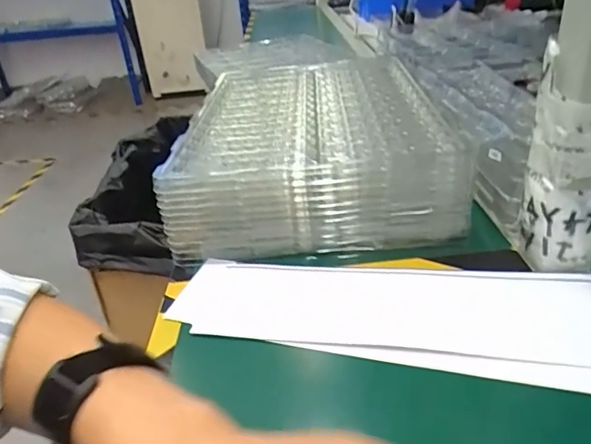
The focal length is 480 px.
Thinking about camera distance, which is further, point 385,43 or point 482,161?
point 385,43

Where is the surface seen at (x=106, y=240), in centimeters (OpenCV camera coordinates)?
(-30.6, 2.9, 76.9)

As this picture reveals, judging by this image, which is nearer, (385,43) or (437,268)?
(437,268)

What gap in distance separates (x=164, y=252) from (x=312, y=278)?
0.396 m

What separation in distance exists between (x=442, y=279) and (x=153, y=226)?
51.4cm

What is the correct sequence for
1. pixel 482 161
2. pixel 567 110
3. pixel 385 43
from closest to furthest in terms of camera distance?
pixel 567 110, pixel 482 161, pixel 385 43

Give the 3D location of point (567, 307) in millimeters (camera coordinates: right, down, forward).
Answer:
(210, 66, 368)

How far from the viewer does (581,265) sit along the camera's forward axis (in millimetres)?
365

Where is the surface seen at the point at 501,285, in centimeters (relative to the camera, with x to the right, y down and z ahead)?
(16.2, 5.0, 37.5)

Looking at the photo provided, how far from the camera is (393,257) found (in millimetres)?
415

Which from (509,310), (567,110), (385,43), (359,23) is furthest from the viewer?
(359,23)

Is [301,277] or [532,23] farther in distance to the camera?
[532,23]

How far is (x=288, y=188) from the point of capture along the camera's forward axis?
1.294 ft

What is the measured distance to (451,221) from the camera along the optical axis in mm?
402

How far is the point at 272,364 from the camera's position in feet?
1.107

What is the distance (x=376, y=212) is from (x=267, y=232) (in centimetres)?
9.6

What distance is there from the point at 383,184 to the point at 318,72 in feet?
1.198

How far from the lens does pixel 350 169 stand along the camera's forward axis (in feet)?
1.248

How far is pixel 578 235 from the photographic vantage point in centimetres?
35.0

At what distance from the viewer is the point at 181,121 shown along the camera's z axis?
1285 millimetres

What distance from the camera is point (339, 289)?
414 millimetres

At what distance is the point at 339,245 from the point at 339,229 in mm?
14

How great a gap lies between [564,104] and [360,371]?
225 millimetres
